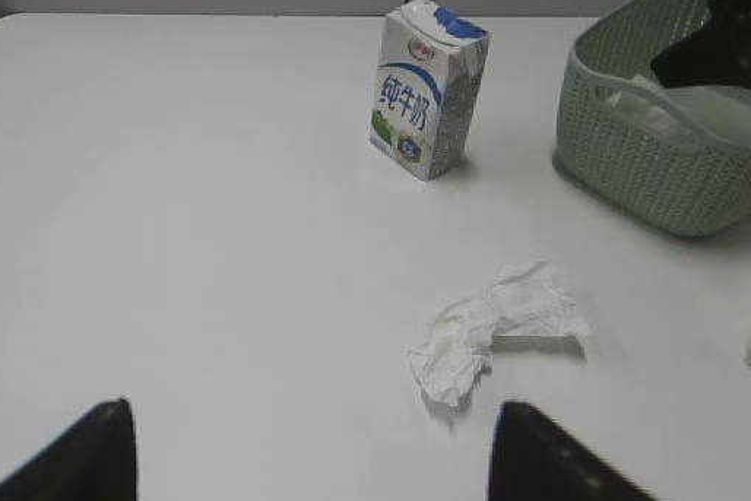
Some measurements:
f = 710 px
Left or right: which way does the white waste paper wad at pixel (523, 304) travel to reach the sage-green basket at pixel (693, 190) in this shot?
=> Right.
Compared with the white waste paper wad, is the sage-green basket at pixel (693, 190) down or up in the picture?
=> Up.
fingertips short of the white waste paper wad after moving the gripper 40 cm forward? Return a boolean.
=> False
